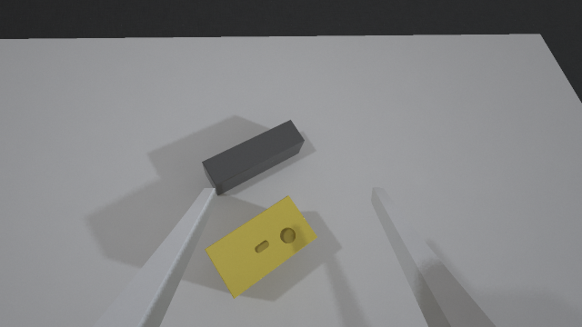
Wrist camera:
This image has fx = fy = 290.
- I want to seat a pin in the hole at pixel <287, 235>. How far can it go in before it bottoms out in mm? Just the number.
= 5
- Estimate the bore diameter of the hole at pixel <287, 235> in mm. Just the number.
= 11
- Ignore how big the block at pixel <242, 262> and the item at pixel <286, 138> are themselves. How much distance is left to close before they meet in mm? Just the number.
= 38
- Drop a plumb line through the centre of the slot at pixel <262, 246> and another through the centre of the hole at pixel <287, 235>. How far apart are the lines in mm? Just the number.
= 18
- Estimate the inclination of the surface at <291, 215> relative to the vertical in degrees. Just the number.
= 90
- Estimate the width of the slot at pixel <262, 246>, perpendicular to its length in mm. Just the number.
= 5
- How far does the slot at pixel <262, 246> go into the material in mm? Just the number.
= 3
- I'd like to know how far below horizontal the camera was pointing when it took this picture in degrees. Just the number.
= 66
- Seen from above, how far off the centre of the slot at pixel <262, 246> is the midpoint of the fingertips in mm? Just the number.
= 14
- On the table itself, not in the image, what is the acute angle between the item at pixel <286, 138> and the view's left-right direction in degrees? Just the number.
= 33
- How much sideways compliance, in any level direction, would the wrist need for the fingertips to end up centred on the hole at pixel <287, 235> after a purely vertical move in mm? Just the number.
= 12
